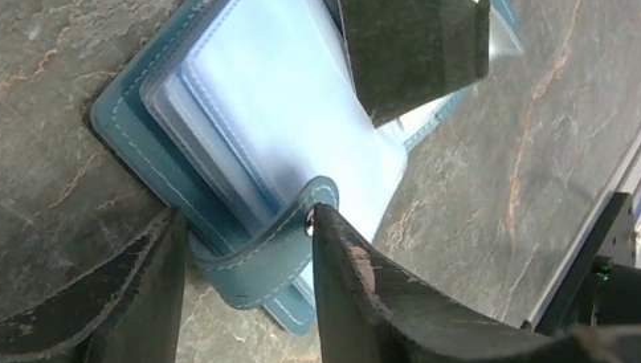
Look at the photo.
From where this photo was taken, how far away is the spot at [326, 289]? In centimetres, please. 11.5 centimetres
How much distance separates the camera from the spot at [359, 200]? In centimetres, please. 19.2 centimetres
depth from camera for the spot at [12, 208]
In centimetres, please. 11.7 centimetres
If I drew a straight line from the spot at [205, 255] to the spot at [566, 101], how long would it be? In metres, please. 0.288 metres
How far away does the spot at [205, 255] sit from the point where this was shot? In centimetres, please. 15.4 centimetres
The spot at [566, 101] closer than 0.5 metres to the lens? Yes
